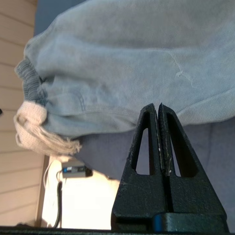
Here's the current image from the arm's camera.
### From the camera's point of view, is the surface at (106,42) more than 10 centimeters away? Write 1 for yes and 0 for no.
1

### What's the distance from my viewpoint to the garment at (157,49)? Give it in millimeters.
It's about 286 millimeters away.

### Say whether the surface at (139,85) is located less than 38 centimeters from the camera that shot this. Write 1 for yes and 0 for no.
1

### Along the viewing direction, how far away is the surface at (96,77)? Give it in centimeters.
That's 35.7 centimeters.

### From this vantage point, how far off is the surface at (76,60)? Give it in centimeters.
Roughly 37.3 centimeters from the viewpoint.

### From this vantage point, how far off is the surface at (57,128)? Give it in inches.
I'd say 15.6 inches.

